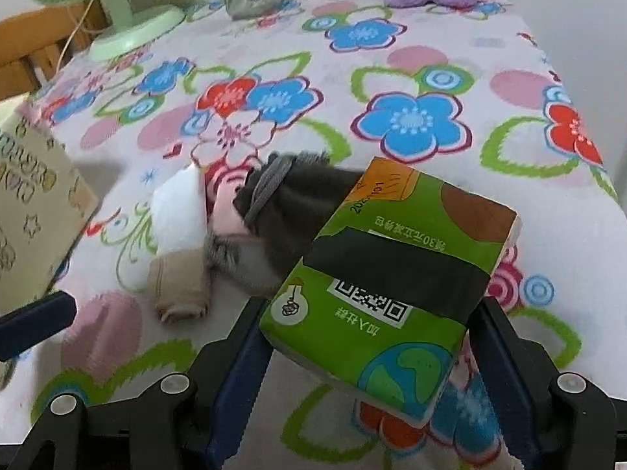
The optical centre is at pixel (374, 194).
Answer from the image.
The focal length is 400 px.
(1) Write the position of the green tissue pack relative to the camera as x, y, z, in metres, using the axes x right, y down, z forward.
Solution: (0.006, 0.020, 0.108)
